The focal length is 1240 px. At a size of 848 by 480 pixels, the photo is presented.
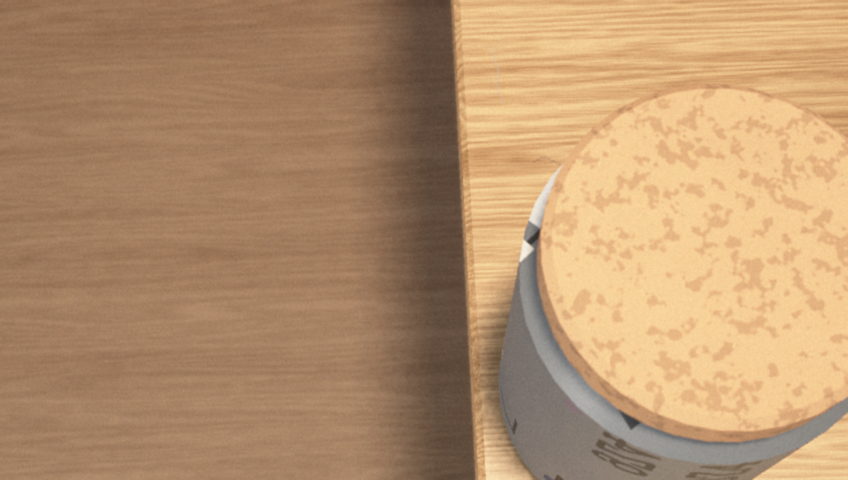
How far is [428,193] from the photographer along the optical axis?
1.07 metres

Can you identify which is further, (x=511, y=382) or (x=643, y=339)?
(x=511, y=382)

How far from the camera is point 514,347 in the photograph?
11.10 inches

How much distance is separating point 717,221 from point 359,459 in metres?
0.79

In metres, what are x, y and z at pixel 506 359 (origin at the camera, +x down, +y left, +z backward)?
(0.029, -0.020, -0.306)

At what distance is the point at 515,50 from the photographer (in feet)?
1.27

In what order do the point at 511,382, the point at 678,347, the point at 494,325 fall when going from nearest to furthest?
1. the point at 678,347
2. the point at 511,382
3. the point at 494,325

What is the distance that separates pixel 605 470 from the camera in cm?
27.6

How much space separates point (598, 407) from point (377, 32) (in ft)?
3.00

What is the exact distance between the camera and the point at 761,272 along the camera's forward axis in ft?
0.77

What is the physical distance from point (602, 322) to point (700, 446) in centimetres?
3.3

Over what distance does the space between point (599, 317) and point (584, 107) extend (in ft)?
0.53

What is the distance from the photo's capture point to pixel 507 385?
0.31 metres

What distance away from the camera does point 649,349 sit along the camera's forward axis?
228mm

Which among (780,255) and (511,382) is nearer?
(780,255)

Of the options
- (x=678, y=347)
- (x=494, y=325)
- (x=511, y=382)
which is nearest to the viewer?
(x=678, y=347)

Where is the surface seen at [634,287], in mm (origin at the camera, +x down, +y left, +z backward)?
(9, -39, -233)

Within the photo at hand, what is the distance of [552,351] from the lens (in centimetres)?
24.7

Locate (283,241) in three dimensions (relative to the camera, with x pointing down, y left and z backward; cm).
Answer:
(0.1, 12.0, -106.0)

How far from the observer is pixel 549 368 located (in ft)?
0.81

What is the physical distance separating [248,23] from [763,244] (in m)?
0.94

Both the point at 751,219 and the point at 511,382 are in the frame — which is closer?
the point at 751,219

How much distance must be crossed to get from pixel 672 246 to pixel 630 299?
0.01 meters
